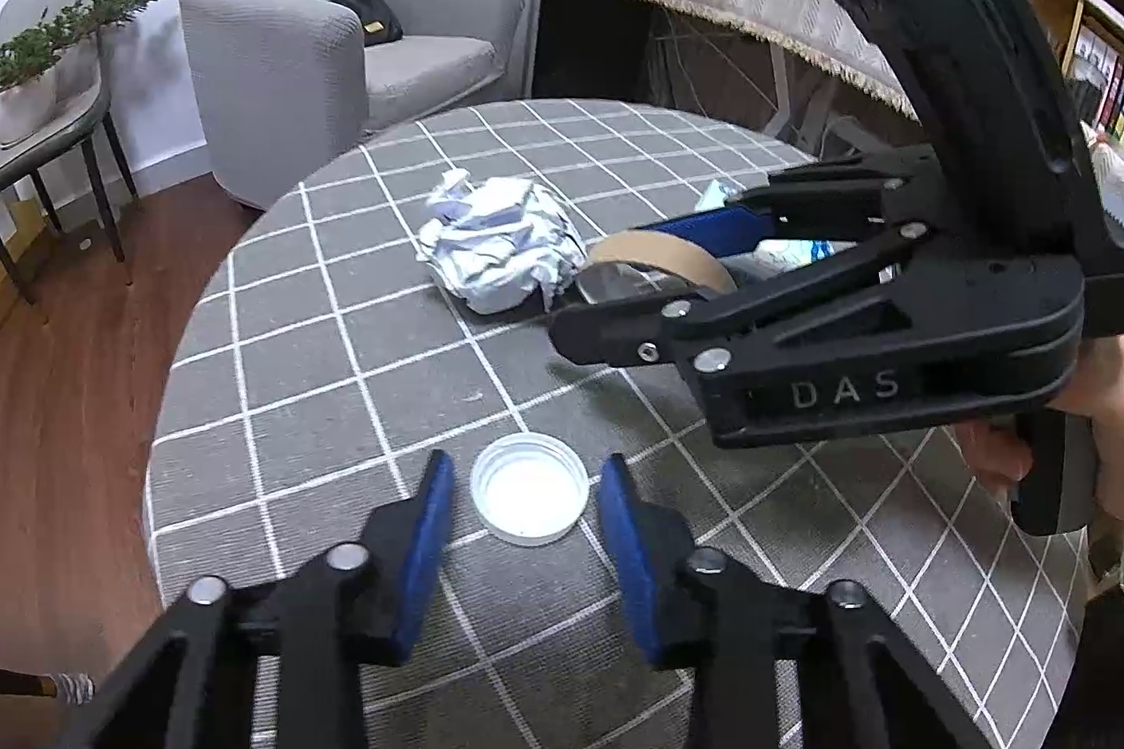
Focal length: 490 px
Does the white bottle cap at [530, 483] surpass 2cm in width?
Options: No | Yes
Yes
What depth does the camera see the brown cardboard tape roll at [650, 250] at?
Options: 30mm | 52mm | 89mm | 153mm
153mm
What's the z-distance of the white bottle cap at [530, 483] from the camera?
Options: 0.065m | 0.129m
0.129m
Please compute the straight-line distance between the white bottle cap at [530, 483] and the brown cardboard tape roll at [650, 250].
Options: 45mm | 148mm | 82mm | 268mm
82mm
